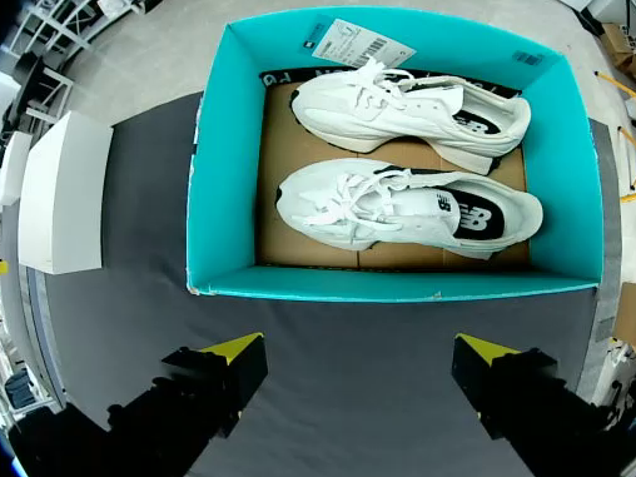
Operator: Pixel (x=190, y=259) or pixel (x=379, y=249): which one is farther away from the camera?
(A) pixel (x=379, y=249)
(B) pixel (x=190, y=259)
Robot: A
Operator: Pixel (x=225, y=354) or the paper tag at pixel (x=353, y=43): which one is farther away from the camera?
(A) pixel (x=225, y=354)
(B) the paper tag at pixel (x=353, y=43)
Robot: B
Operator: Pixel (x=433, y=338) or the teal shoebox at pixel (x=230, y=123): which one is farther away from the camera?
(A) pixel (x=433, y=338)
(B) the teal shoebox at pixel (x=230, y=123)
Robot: A
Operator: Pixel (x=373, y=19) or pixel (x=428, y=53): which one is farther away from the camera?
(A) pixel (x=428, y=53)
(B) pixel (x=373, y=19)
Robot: A
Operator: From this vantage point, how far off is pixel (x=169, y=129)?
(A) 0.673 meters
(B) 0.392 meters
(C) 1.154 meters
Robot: B
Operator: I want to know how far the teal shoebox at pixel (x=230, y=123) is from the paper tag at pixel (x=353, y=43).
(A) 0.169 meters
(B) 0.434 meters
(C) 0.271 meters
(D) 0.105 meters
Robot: A
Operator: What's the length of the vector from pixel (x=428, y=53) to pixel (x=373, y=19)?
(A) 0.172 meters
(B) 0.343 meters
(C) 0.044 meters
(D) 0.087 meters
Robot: D
